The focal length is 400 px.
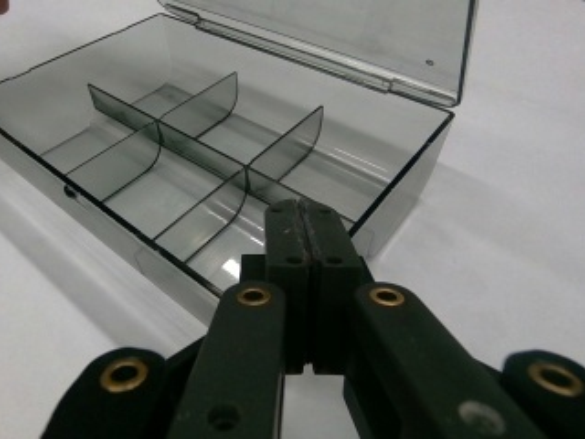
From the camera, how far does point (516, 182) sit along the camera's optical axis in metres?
0.206

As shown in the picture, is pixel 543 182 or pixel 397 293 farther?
pixel 543 182

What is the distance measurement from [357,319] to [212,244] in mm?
114

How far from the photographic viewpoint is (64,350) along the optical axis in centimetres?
14.0

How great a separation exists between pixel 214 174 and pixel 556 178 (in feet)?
0.567

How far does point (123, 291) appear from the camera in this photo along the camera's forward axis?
0.514ft

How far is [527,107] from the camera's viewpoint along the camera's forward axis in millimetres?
251

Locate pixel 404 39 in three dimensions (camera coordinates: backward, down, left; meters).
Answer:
(-0.168, -0.075, -0.046)

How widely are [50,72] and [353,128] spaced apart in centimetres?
16.3

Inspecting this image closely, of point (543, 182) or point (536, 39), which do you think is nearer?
point (543, 182)

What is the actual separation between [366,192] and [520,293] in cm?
7.7

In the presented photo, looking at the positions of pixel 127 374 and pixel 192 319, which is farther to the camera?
pixel 192 319

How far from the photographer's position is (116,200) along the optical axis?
0.623 feet

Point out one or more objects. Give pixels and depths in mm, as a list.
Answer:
- box wall (397, 183): 138 mm
- lid (335, 35): 187 mm

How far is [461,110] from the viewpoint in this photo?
0.247m

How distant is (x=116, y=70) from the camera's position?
230mm

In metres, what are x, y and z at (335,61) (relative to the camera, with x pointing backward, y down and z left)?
(-0.194, -0.077, -0.020)

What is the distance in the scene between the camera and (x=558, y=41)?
310mm
